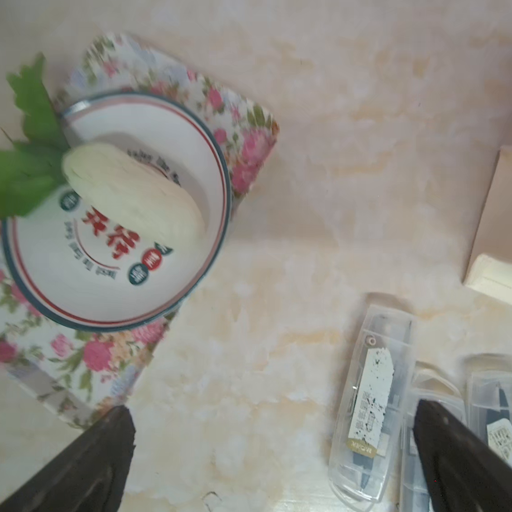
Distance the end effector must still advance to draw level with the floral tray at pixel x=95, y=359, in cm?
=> 13.0 cm.
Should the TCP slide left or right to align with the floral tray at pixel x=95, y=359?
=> Left.
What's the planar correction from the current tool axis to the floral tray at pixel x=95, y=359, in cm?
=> 14.9 cm to the left, then 10.5 cm down.
